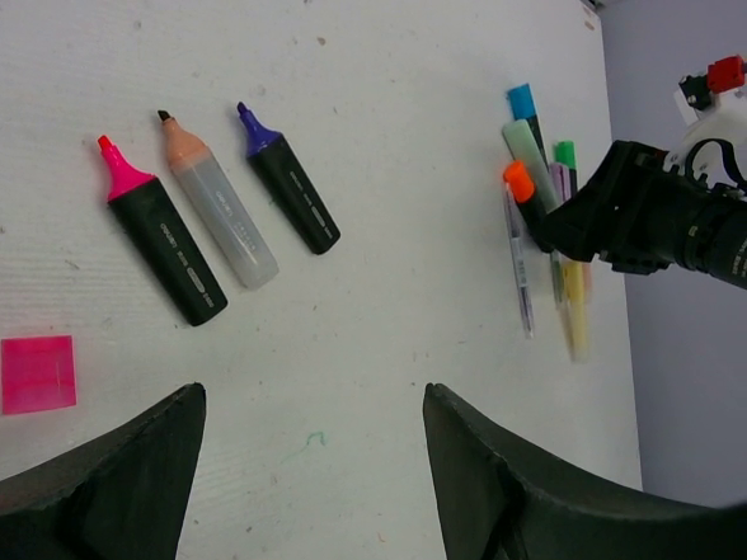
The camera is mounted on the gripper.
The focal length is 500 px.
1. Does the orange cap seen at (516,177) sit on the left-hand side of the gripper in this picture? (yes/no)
No
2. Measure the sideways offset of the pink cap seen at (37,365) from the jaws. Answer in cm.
Left: 11.8 cm
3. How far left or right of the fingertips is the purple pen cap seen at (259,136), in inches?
Left: 1.6 in
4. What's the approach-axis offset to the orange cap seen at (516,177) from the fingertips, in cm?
33.0 cm
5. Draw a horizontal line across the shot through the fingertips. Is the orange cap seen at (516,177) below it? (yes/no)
No
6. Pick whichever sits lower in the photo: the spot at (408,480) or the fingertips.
The spot at (408,480)
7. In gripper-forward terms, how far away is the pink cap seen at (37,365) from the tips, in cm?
3.6 cm
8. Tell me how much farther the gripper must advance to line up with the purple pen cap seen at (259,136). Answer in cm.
17.9 cm
